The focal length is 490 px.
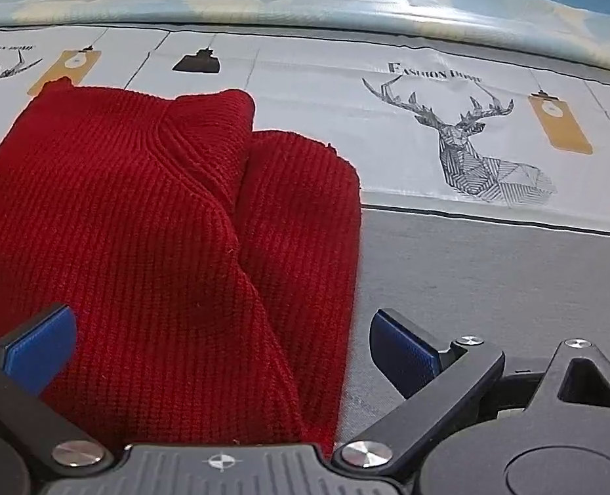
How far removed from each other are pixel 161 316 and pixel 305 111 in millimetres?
337

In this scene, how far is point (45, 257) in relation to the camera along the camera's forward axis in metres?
0.23

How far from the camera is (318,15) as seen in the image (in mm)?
651

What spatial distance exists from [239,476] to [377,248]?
330mm

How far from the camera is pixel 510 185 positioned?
17.43 inches

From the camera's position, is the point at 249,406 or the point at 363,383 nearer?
the point at 249,406

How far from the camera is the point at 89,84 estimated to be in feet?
1.71

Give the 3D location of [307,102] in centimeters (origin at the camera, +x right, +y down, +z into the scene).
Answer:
(0.5, -15.6, 51.7)

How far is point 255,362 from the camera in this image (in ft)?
0.71

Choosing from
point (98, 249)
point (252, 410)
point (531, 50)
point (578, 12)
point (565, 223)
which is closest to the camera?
point (252, 410)

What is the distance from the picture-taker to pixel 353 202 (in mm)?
335

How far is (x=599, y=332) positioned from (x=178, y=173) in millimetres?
333

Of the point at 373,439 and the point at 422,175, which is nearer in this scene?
the point at 373,439

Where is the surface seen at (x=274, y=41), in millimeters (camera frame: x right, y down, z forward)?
(-35, -274, 616)

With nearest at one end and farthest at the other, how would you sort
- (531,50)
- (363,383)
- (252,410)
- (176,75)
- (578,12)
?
(252,410) < (363,383) < (176,75) < (531,50) < (578,12)

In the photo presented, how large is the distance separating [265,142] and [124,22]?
453 mm

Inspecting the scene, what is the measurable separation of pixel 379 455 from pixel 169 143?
0.28 metres

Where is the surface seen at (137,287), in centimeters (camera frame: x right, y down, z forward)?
(-8.1, 2.0, 23.0)

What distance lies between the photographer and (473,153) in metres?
0.47

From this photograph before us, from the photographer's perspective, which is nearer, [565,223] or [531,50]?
[565,223]

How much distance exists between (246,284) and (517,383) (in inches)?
6.59

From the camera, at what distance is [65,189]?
261mm

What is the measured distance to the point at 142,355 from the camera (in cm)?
21.2
